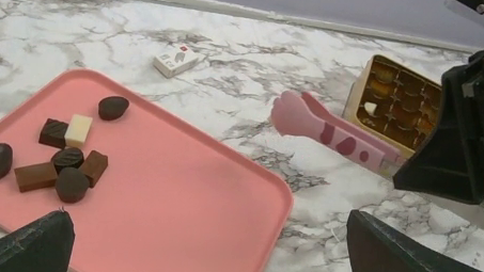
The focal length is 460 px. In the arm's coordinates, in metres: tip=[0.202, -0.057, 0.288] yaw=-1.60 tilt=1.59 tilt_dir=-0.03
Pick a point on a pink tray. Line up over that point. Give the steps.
Pink tray: at (180, 220)
Where the gripper would land: below the picture
Offset right in the picture ≈ 0.037 m
Offset up in the picture ≈ 0.183 m
Picture right, in the arm's axes = (cos(yaw), sin(yaw)) = (cos(-1.60), sin(-1.60)) = (-0.029, -1.000)
Picture up, in the arm's axes = (-sin(yaw), cos(yaw)) = (1.000, -0.029)
Move = offset right * picture right + offset up * picture up = 0.037 * (-0.029, -1.000) + 0.183 * (1.000, -0.029) = (0.182, -0.042) m
New position = tip + move = (0.202, -0.057) + (0.182, -0.042) = (0.384, -0.099) m
Length of the move = sqrt(0.182^2 + (-0.042)^2) = 0.187 m
Lined up to begin with (within 0.02 m)? 0.187 >= 0.02, so no
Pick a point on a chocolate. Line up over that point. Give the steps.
Chocolate: at (61, 162)
Where the gripper would land: below the picture
Offset right in the picture ≈ -0.088 m
Offset up in the picture ≈ 0.217 m
Picture right, in the arm's axes = (cos(yaw), sin(yaw)) = (cos(-1.60), sin(-1.60)) = (-0.029, -1.000)
Picture up, in the arm's axes = (-sin(yaw), cos(yaw)) = (1.000, -0.029)
Move = offset right * picture right + offset up * picture up = -0.088 * (-0.029, -1.000) + 0.217 * (1.000, -0.029) = (0.220, 0.082) m
New position = tip + move = (0.202, -0.057) + (0.220, 0.082) = (0.422, 0.025) m
Length of the move = sqrt(0.220^2 + 0.082^2) = 0.235 m
Lined up to begin with (within 0.02 m)? 0.235 >= 0.02, so no
